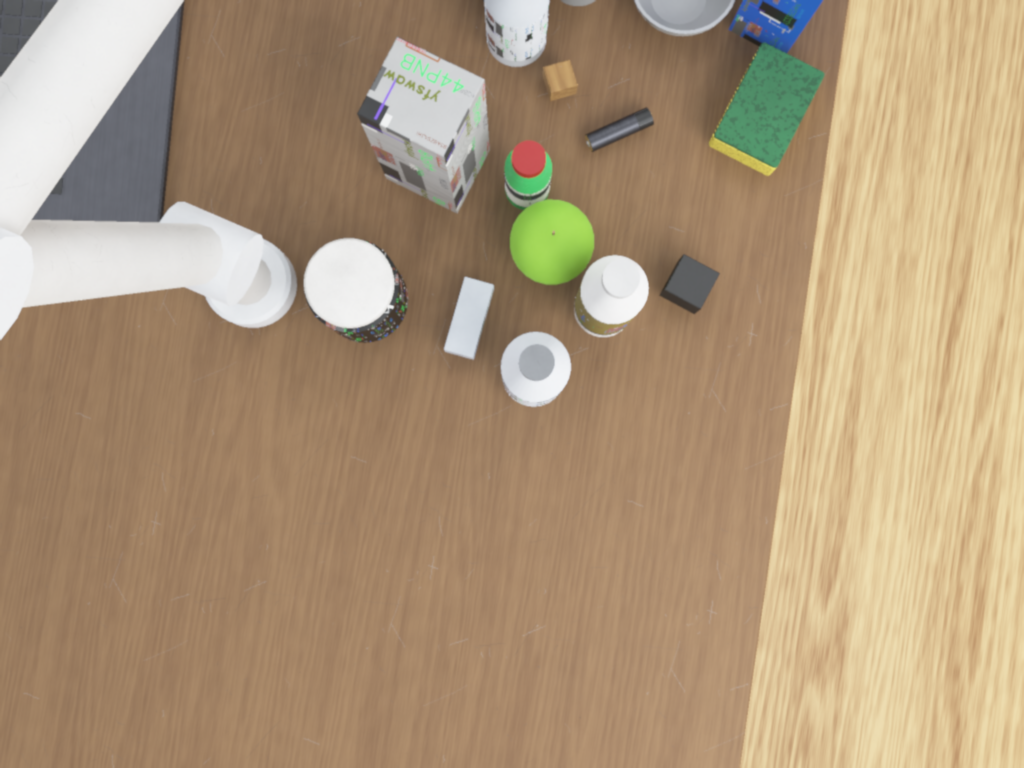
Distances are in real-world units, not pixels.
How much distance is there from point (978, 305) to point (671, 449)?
121.0cm

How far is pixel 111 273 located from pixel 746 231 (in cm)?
61.2

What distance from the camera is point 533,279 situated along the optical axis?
1.004m

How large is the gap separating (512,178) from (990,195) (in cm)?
137.7

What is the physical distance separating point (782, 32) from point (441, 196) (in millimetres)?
351

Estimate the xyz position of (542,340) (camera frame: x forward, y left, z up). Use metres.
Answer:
(0.922, -0.026, 0.037)

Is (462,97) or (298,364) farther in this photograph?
(298,364)

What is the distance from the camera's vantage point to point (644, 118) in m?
1.032

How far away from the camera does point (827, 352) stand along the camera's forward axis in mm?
1985

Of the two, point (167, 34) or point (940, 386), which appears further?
point (940, 386)

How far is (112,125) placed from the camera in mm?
1038

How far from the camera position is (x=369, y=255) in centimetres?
92.9

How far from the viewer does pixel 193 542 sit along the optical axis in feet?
3.360

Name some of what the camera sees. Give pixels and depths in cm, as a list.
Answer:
- block (469, 318): 101.5 cm
- box (427, 124): 84.7 cm

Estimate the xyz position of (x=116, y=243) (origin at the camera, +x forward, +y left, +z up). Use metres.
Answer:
(0.669, 0.244, 0.087)

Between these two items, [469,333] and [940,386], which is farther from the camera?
[940,386]

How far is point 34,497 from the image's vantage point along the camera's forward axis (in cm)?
102.7

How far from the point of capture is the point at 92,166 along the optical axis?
1036 mm
